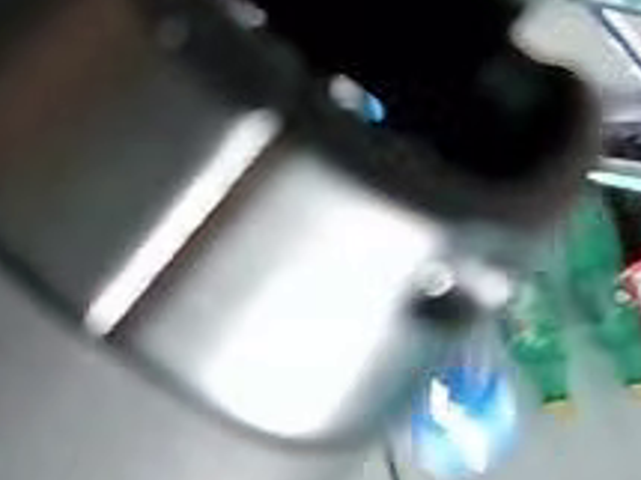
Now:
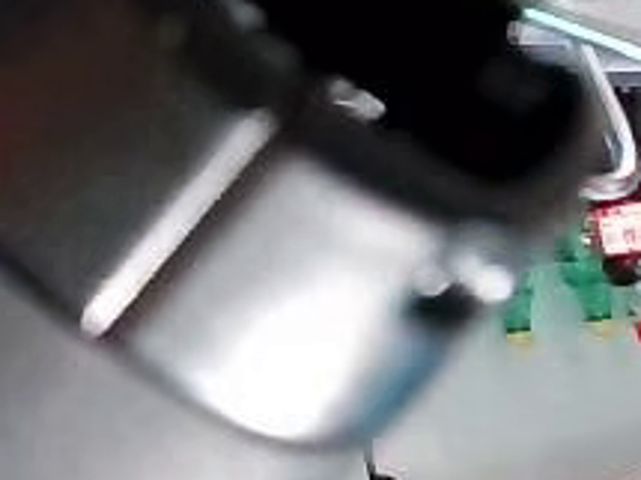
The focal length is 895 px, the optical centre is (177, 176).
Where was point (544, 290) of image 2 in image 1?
[579, 354]
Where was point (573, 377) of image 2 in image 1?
[616, 446]
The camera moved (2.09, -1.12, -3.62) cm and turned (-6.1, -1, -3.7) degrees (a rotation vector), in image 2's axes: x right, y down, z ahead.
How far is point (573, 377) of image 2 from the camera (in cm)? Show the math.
Same point in image 1: (616, 446)
Lens distortion: small
Corrected for the turn = (616, 446) rotated by (6.1, 1, 3.7) degrees = (608, 374)
Shift in x = 608 - 573 = 35 px
Pixels from centre = 608 - 177 = 431 px
Depth = (focal length * move right - pixels from centre * move ahead) / shift = (895 * 2.09 - 431 * (-3.62)) / 35 = (1870.55 - (-1560.22)) / 35 = 3430.77 / 35 = 98.0 cm
